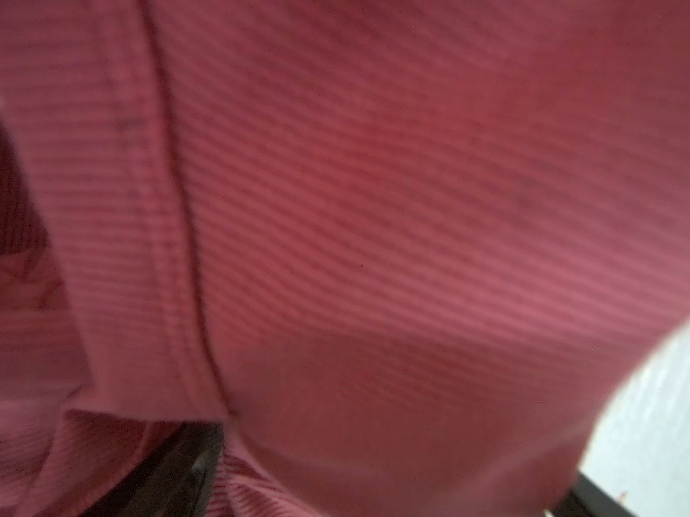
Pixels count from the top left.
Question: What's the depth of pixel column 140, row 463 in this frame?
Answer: roughly 0.074 meters

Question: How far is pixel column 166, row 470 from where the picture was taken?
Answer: roughly 0.072 meters

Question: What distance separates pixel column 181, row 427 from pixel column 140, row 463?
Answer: roughly 0.011 meters

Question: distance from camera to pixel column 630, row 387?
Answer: roughly 0.090 meters

